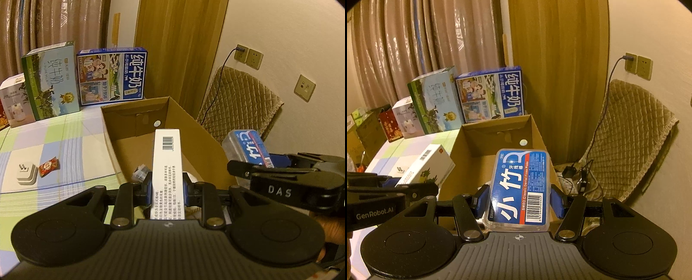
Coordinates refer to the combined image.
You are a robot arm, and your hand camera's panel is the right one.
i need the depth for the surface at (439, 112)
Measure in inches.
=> 24.5 in.
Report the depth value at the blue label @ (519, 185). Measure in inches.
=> 4.9 in.
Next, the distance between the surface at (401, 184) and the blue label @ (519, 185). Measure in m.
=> 0.122 m.
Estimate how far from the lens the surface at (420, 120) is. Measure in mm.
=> 625 mm.
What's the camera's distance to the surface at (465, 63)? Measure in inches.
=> 49.6 in.
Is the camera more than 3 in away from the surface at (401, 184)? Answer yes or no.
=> Yes.
